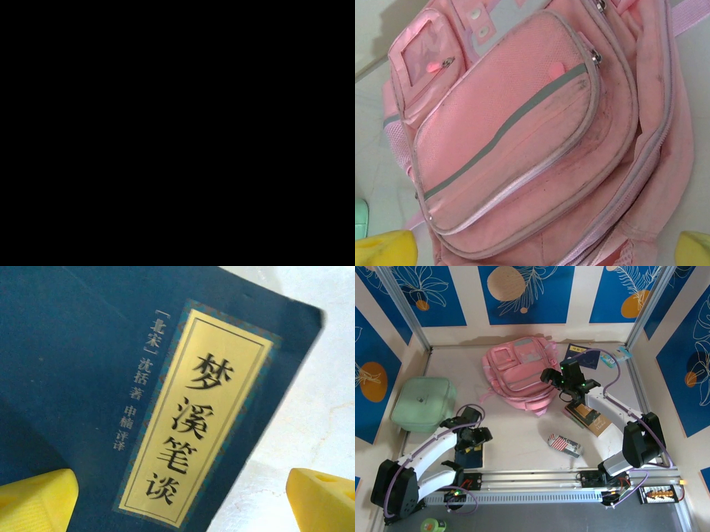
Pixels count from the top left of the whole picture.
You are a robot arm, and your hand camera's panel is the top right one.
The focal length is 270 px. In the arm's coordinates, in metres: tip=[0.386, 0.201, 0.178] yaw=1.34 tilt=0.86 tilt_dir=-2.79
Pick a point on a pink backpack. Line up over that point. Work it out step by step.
Pink backpack: pixel (529, 134)
Going straight down, the gripper lands at: (630, 229)
Error right in the picture ≈ -0.071 m
Error up in the picture ≈ 0.073 m
Picture right, in the arm's axes = (cos(yaw), sin(yaw)) = (cos(1.34), sin(1.34)) = (0.229, 0.973)
Picture up, in the arm's axes = (-sin(yaw), cos(yaw)) = (-0.973, 0.229)
Move = error right × picture right + error up × picture up = -0.071 × (0.229, 0.973) + 0.073 × (-0.973, 0.229) = (-0.087, -0.052) m
New position = tip + move = (0.386, 0.201) + (-0.087, -0.052) = (0.299, 0.149) m
Distance to move = √((-0.087)² + (-0.052)²) = 0.101 m
Lined up before the move (within 0.02 m)? 0.101 ≥ 0.02, so no
